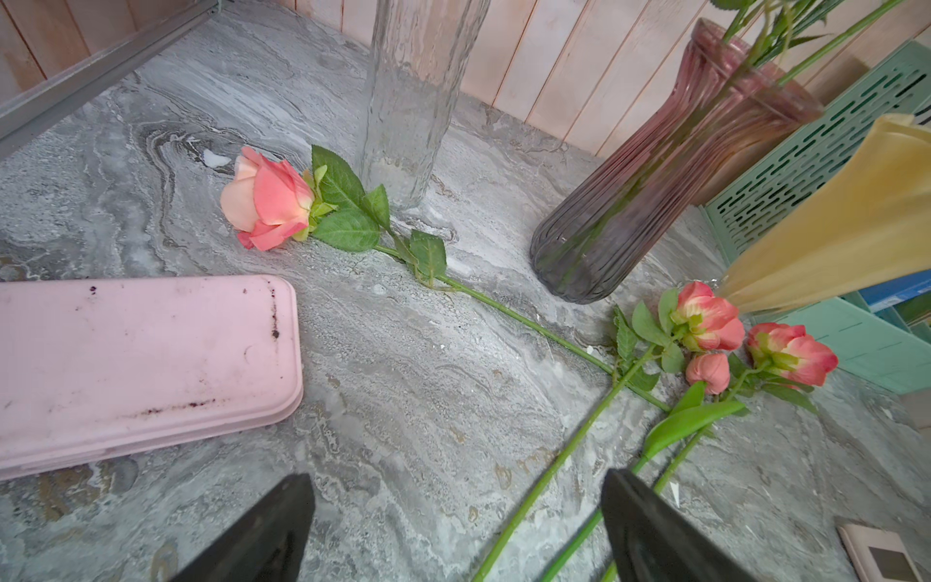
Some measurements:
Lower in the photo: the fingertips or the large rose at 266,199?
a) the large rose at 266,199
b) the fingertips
b
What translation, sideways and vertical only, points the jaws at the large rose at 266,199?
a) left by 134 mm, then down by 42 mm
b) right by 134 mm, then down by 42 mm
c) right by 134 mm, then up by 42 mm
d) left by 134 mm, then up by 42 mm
d
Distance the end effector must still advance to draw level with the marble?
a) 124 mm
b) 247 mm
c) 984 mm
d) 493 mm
a
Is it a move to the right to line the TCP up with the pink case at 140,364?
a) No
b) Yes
a
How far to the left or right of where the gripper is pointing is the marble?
Left by 10 mm
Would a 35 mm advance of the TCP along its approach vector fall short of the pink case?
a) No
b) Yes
b
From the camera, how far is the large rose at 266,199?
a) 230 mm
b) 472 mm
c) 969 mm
a
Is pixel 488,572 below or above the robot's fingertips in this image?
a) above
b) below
b
